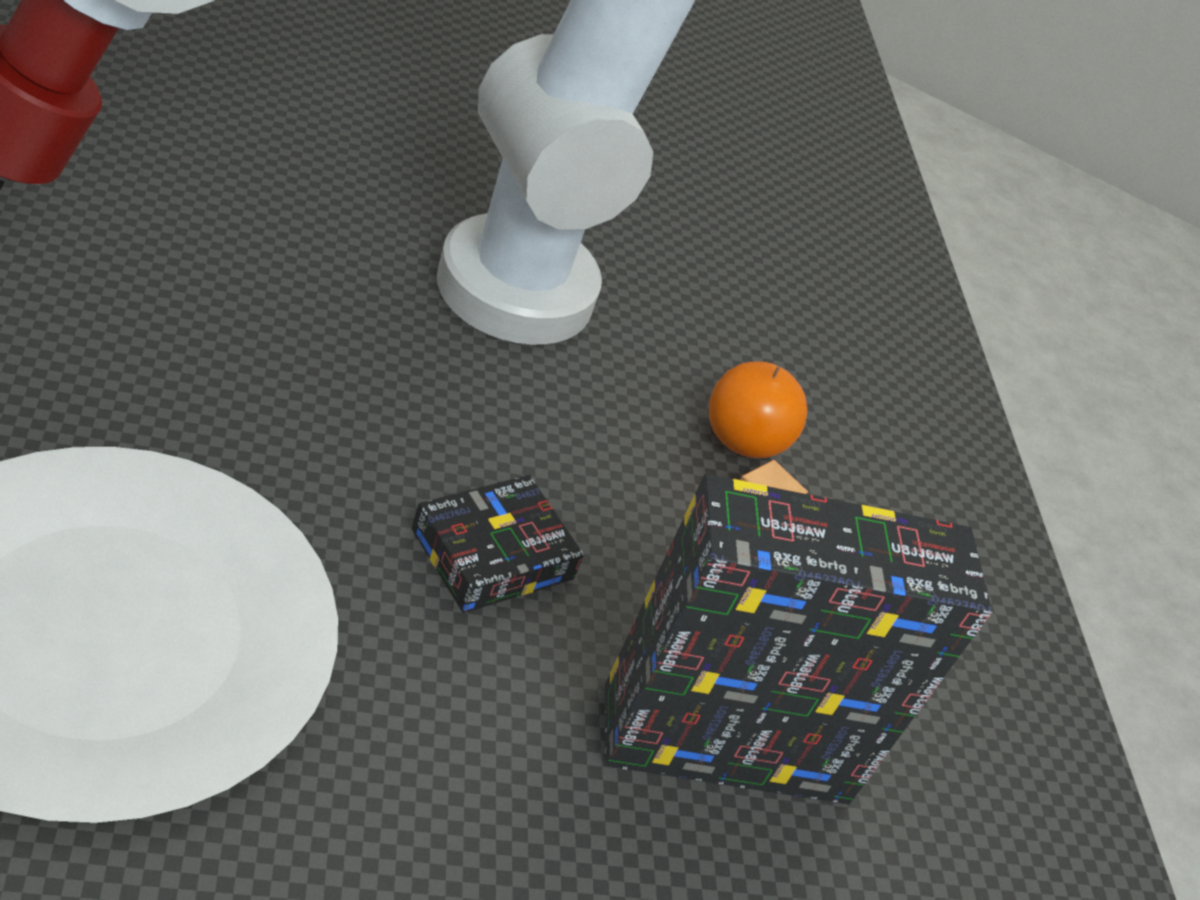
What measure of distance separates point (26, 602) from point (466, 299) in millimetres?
406

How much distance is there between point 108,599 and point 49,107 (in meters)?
0.288

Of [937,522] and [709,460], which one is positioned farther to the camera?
[709,460]

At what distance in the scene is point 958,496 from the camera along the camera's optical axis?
3.735 feet

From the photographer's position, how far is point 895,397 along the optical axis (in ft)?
3.954

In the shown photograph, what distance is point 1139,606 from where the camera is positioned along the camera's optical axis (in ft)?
7.870

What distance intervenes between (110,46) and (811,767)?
85.2 centimetres

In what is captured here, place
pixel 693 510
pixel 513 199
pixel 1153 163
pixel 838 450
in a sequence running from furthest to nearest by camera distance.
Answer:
pixel 1153 163 > pixel 838 450 > pixel 513 199 > pixel 693 510

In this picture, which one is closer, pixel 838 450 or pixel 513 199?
pixel 513 199

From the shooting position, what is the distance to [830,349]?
1227 millimetres

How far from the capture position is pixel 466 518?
94.2 centimetres

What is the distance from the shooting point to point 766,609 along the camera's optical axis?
76.7 centimetres

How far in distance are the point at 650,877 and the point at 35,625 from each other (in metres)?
0.378

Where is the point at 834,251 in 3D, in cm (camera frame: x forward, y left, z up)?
(133.4, -21.5, 18.2)

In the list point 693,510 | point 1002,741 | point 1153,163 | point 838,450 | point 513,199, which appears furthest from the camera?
point 1153,163

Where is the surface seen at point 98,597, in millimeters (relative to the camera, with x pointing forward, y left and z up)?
(851, 294, -86)

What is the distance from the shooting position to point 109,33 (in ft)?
2.775

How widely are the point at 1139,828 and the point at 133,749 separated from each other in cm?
63.4

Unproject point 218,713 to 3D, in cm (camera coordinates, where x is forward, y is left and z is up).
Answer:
(81.6, 21.4, -14.8)

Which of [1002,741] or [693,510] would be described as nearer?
[693,510]

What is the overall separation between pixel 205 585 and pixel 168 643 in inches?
1.90

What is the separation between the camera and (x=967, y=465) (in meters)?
1.169

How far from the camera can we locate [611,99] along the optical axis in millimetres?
1004
